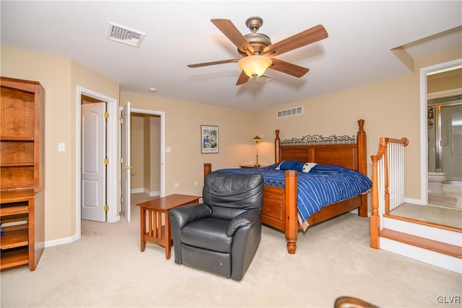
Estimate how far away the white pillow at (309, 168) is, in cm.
406.2
